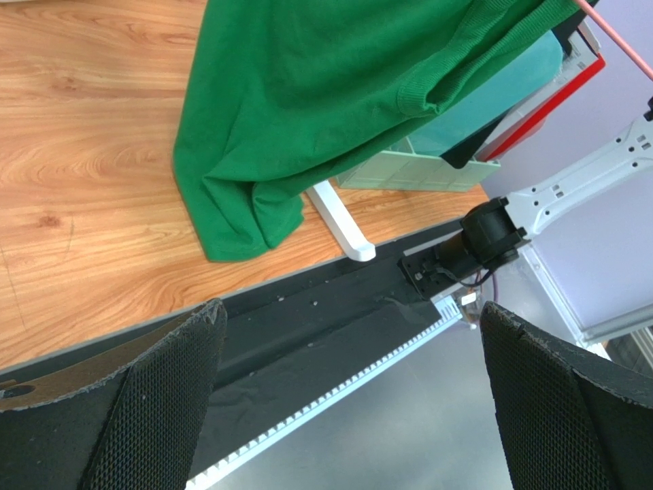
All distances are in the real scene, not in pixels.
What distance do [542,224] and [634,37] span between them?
1.356ft

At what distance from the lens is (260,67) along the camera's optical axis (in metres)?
0.409

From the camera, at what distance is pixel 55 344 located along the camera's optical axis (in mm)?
370

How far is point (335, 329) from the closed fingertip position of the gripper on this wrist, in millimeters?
384

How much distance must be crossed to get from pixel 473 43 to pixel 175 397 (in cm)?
31.3

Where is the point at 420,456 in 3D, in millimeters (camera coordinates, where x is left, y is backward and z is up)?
(-108, -501, -245)

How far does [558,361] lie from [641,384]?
16 mm

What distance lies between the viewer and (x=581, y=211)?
2.665 feet

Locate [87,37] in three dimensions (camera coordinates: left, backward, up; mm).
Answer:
(278, -530, 242)

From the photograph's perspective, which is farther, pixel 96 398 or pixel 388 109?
pixel 388 109

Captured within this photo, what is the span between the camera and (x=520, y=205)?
0.564 m

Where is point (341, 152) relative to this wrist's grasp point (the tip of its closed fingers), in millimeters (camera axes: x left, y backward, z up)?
(-6, -265, 106)

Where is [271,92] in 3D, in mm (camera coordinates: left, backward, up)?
(51, -420, 144)

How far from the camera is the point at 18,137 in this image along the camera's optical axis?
17.04 inches

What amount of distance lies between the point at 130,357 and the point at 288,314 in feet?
1.343

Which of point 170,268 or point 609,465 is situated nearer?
point 609,465

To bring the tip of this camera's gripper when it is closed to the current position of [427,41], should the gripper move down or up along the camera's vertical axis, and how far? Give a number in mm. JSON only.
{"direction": "up", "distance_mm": 179}

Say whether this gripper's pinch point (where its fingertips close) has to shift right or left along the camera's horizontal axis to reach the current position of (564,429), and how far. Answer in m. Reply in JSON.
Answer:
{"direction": "right", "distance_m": 0.039}

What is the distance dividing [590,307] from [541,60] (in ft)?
1.707

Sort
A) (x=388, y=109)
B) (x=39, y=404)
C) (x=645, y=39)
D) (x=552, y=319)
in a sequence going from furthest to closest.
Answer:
(x=552, y=319), (x=645, y=39), (x=388, y=109), (x=39, y=404)

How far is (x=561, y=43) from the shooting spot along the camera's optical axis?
1.886 ft

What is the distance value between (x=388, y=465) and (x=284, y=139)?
0.361 meters

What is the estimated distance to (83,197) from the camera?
1.440 ft

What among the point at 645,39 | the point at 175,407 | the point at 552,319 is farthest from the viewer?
the point at 552,319

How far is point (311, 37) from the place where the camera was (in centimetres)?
37.5

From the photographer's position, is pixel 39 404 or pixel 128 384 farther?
pixel 128 384

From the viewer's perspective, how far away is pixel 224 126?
45.4cm
